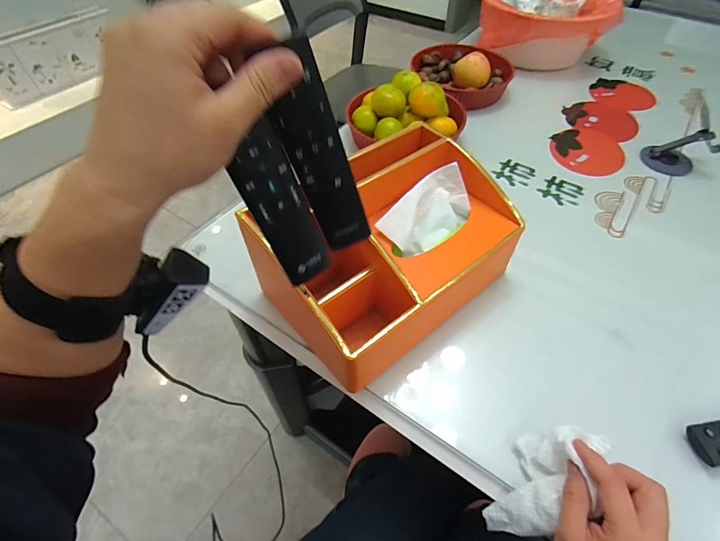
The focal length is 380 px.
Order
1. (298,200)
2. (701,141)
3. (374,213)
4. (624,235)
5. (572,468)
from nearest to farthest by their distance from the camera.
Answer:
(298,200) → (572,468) → (374,213) → (624,235) → (701,141)

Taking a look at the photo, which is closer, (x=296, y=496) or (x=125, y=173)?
(x=125, y=173)

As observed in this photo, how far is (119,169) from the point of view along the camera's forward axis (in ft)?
0.638

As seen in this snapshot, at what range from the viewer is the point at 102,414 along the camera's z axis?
1.034 metres

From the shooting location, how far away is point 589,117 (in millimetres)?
737

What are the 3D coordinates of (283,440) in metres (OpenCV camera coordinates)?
(-0.203, 0.451, 1.016)

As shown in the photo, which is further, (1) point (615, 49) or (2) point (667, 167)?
(1) point (615, 49)

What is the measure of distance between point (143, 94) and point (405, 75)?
55.4 cm

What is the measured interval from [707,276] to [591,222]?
0.157 meters

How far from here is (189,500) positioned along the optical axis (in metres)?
0.950

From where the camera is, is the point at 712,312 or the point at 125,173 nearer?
the point at 125,173

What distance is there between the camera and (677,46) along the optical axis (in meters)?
0.924

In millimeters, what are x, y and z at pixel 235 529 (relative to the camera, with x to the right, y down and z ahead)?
(-291, 607, 895)

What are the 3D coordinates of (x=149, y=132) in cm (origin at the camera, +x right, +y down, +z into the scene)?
(-10.4, -6.8, 19.4)

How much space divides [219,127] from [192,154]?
20mm

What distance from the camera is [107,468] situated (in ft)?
3.171

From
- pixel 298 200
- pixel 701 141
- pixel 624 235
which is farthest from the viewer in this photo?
pixel 701 141

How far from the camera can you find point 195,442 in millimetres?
1024

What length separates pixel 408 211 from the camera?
429mm

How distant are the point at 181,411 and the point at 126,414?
0.139 metres

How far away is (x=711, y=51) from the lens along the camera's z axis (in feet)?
2.983

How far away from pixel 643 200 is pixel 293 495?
3.157 ft

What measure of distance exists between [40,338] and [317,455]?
89.1 centimetres
